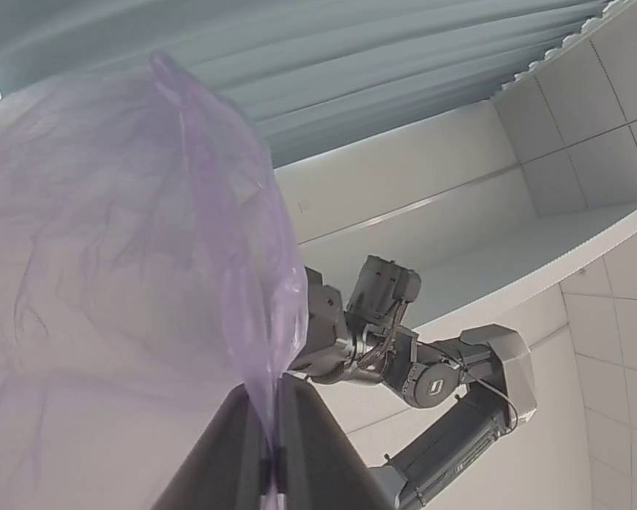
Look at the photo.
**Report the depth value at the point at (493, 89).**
8.2 ft

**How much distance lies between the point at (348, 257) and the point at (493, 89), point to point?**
5.4 ft

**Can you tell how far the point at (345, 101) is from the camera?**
5.7 ft

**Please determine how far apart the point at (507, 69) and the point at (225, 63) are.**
6.3 ft

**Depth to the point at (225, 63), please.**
3.3 ft

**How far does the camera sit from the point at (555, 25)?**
5.0 ft

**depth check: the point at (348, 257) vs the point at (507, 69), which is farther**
the point at (348, 257)

